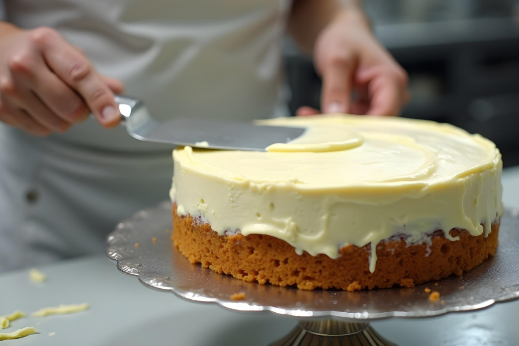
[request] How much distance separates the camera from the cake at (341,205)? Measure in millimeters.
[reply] Depth: 530 mm.
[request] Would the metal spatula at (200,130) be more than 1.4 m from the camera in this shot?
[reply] No.
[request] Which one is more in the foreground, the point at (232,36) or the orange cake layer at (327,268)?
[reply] The nearer one is the orange cake layer at (327,268).
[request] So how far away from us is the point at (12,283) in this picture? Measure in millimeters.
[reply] Approximately 689 mm.
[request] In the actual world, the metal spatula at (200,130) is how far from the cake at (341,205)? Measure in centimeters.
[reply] approx 17.8 cm
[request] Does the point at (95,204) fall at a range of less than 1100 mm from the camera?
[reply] Yes.
